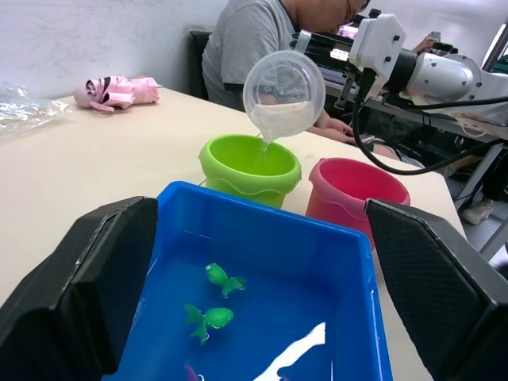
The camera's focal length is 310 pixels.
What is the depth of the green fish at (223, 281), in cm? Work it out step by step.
Actual size ≈ 3.1 cm
Edges: (206, 272), (237, 289)
Size in pixels = √((237 - 206)² + (289 - 272)²) = 35 px
Depth = focal length · actual size / size in pixels = 310 · 3.1 / 35 = 27.5 cm
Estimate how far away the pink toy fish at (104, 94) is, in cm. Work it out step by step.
Actual size ≈ 16.6 cm
Edges: (75, 94), (157, 94)
Size in pixels = 157 - 75 = 82 px
Depth = focal length · actual size / size in pixels = 310 · 16.6 / 82 = 62.8 cm
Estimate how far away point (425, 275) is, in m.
0.068
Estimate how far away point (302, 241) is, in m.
0.287
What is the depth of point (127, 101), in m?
0.636
